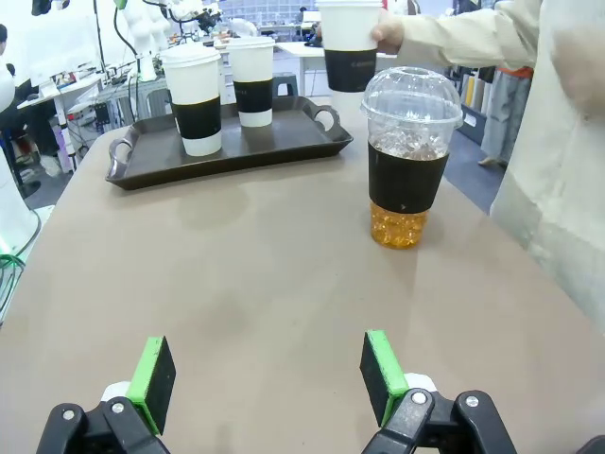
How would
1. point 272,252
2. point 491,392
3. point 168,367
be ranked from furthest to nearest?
1. point 272,252
2. point 491,392
3. point 168,367

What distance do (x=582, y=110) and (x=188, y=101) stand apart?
0.518m

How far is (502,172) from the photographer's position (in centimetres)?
240.7

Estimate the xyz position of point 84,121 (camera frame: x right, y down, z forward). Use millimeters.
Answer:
(-1803, -945, 2312)

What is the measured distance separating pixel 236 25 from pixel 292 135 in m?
2.055

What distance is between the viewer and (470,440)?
2.87 inches

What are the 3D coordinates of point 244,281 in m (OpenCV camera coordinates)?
(-0.055, 0.042, 0.317)

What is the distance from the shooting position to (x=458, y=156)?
2615 mm

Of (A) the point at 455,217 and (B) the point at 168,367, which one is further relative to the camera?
(A) the point at 455,217

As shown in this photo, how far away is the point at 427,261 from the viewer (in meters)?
0.333

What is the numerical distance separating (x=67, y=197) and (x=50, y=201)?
7.738ft

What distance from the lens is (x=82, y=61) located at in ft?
5.728

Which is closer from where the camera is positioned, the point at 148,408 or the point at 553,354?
the point at 148,408

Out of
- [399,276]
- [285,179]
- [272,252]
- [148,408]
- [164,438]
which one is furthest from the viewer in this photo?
[285,179]

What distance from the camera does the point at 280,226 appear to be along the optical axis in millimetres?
385

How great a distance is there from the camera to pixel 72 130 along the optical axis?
2.205 meters

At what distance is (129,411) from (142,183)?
44.4 centimetres

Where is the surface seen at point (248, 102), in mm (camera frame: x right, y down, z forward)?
(-101, -245, 592)

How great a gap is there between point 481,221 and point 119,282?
422 mm

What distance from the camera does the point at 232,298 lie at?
0.300 m

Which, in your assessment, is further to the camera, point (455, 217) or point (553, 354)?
point (455, 217)

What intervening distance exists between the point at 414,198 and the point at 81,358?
33.1cm

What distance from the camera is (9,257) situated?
51.2 cm
